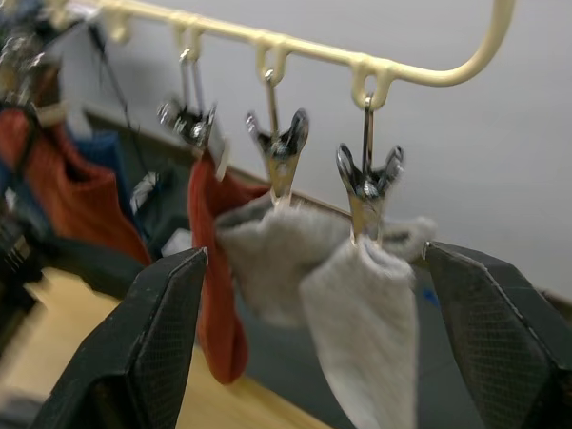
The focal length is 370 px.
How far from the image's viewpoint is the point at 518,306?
2.64 inches

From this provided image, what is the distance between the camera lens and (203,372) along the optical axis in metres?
0.322

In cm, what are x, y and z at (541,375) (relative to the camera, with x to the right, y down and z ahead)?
(4.2, 2.6, 6.0)

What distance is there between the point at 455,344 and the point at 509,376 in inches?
0.81

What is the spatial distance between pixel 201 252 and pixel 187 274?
1.3 cm

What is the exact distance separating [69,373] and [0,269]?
14.3cm

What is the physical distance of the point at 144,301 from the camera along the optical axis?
7.2cm

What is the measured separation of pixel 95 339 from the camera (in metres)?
0.064

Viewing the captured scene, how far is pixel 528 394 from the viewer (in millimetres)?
62

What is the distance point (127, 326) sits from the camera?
2.58 inches

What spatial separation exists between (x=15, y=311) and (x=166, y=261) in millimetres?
130

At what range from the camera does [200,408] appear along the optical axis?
0.300 meters

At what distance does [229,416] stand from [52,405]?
274mm

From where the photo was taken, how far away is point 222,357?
285 millimetres

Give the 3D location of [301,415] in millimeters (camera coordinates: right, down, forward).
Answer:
(12, 161, 295)

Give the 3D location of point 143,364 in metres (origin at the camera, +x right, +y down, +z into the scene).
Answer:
(-0.024, 0.025, 0.062)

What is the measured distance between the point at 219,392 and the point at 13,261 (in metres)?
0.201

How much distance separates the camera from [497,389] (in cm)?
6.9
